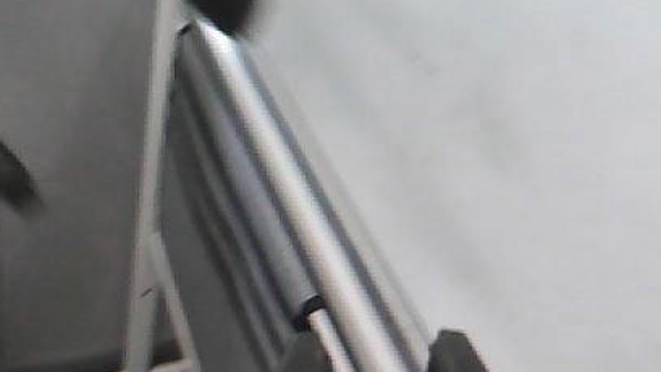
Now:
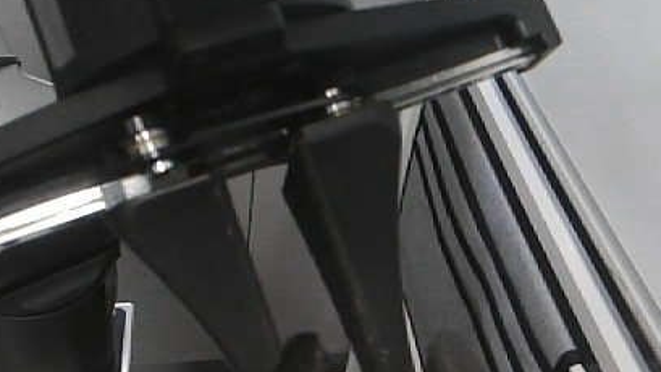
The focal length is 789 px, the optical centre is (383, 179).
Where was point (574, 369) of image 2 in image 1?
[313, 315]
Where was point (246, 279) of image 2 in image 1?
moved
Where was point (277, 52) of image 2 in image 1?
moved
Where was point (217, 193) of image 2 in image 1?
moved
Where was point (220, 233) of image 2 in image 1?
moved
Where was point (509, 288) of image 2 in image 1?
[256, 248]
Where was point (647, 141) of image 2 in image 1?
[352, 80]
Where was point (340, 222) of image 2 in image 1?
moved
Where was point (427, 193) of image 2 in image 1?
[179, 168]
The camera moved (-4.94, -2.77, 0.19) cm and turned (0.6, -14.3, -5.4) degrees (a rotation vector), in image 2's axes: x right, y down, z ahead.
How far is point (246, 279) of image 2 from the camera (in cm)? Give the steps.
Same point in image 1: it moved, so can't triangulate
Depth by eye ≈ 16.4 cm
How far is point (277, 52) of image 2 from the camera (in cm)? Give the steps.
Same point in image 1: it moved, so can't triangulate
Depth by eye ≈ 15.4 cm
